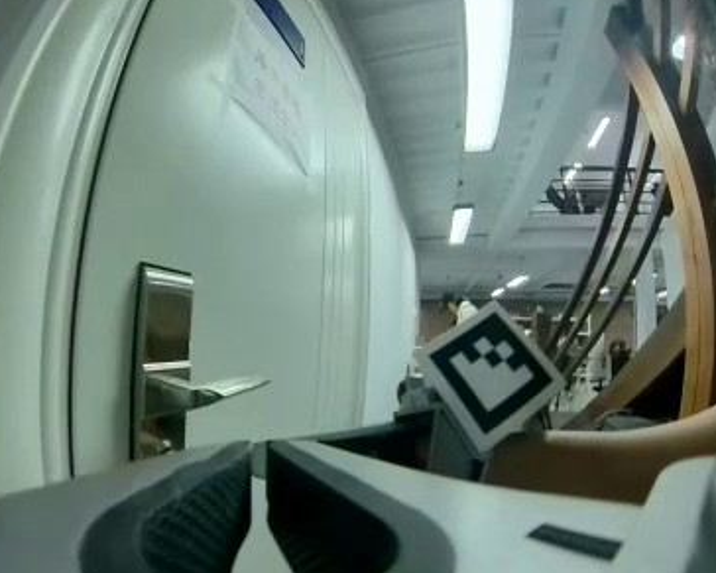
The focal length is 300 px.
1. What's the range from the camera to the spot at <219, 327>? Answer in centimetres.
Roughly 34.4 cm from the viewpoint.
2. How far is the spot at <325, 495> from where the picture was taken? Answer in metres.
The depth is 0.073 m.
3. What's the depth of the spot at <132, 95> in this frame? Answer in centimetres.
Approximately 21.2 cm.
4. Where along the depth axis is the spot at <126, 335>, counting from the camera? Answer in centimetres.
I'd say 21.2 cm.
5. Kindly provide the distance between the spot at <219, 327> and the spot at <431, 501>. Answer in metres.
Approximately 0.337 m.
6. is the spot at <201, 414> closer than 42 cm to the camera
yep
